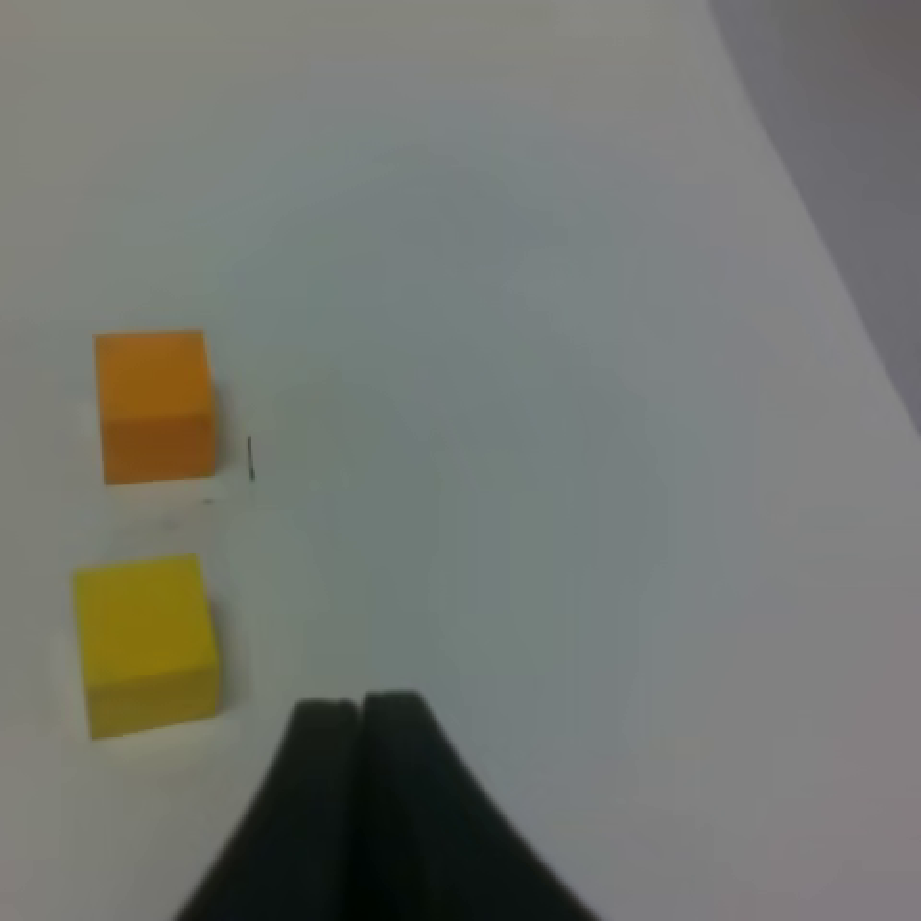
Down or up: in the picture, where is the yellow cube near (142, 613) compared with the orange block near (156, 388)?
Down.

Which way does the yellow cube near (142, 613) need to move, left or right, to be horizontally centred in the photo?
Right.

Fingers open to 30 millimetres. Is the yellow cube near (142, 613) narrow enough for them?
No.

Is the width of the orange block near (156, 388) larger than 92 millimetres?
No.

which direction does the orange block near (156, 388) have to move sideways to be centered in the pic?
Right.

